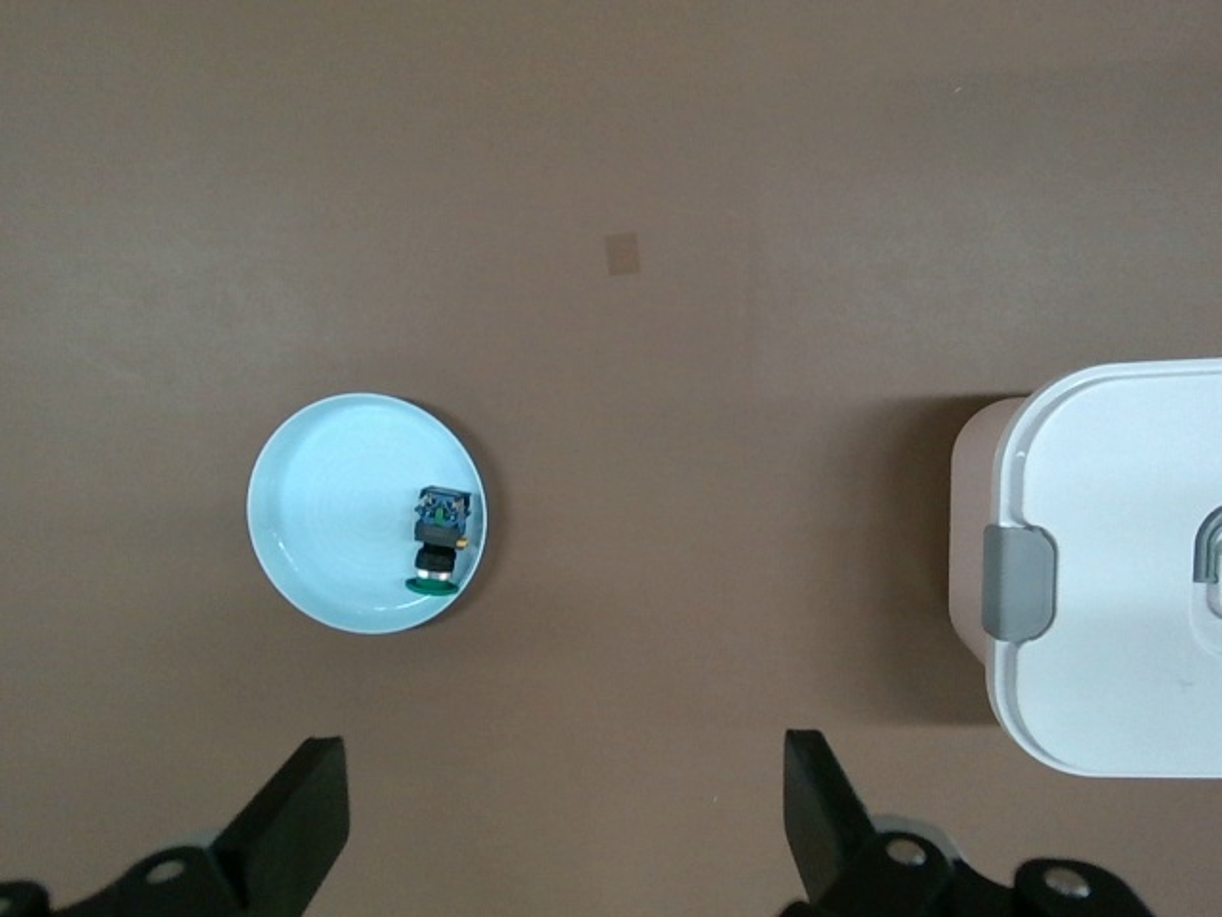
Q: Before I do anything, I need to know how wide the light blue plate at (314,553) is.
1: 19 cm
2: 26 cm
A: 1
